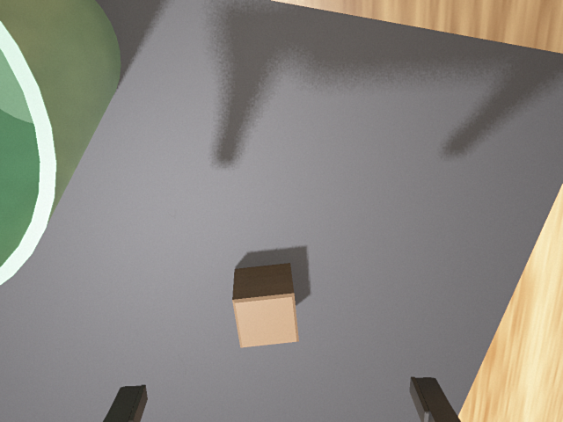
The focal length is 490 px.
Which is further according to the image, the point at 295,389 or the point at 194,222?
the point at 295,389

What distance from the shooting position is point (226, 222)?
221 mm

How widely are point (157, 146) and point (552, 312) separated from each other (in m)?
0.216

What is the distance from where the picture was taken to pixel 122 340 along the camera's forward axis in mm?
247

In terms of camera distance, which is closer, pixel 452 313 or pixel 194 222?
pixel 194 222

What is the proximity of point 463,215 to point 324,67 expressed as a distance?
0.313ft

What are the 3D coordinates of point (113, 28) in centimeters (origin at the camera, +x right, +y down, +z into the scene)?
(-6.3, -6.9, 18.3)

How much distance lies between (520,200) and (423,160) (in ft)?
0.170

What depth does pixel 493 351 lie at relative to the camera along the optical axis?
264 millimetres

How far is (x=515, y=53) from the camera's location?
0.638 ft

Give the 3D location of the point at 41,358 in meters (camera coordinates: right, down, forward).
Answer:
(-0.123, 0.076, 0.250)

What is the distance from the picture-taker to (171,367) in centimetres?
25.7

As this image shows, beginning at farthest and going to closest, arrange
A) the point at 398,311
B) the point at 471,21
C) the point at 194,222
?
the point at 398,311, the point at 194,222, the point at 471,21

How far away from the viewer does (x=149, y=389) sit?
262 mm

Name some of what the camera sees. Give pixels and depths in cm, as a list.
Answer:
- cube (265,305): 20.9 cm

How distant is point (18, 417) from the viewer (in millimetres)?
267

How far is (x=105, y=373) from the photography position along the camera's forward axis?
25.6 centimetres

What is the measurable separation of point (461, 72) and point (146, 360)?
204 millimetres
